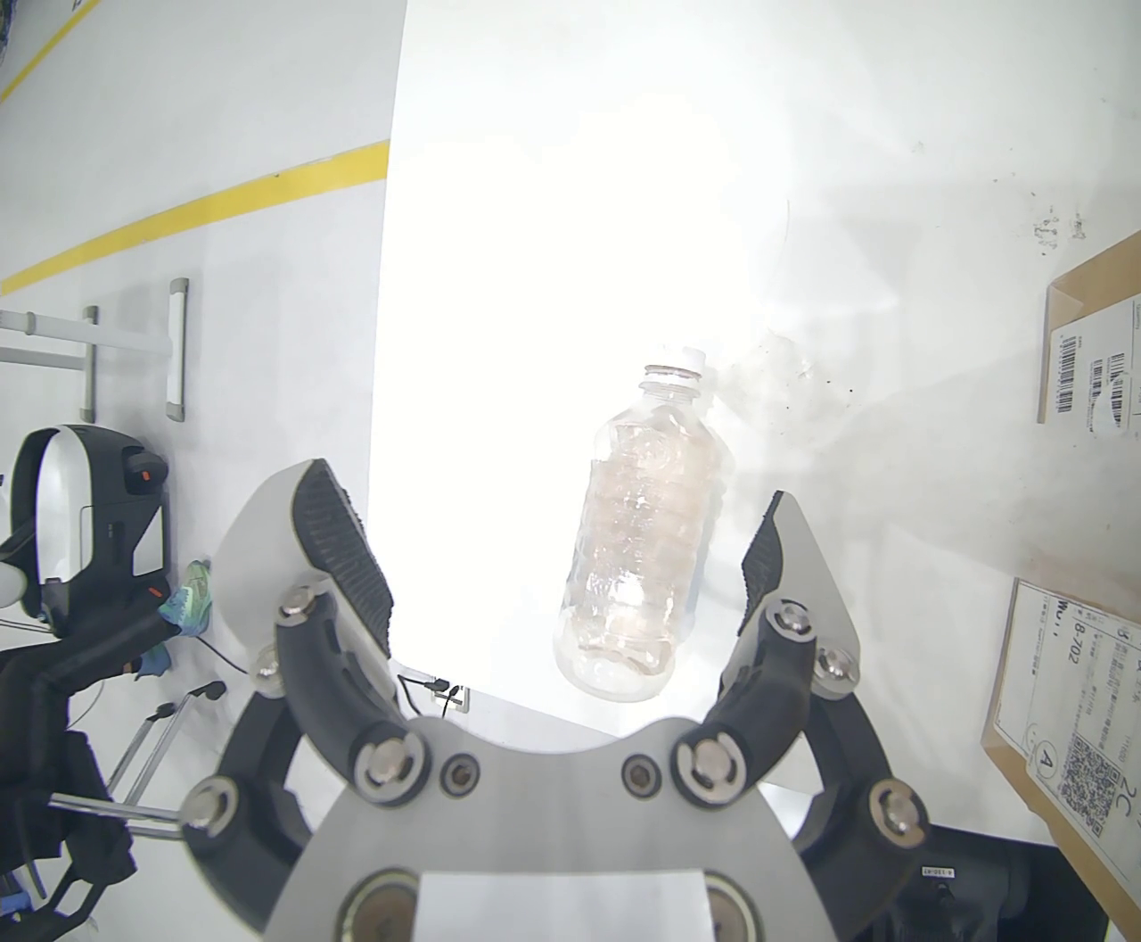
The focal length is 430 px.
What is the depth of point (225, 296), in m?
1.290
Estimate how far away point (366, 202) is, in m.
1.089
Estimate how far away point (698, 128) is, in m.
0.239
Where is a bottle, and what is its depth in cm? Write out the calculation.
Position in the image: (655, 456)
Edges: (606, 697), (678, 352)
Size in the image = √((678 - 606)² + (697 - 352)²) = 352 px
Real size ≈ 17.9 cm
Distance = focal length · real size / size in the image = 430 · 17.9 / 352 = 21.9 cm
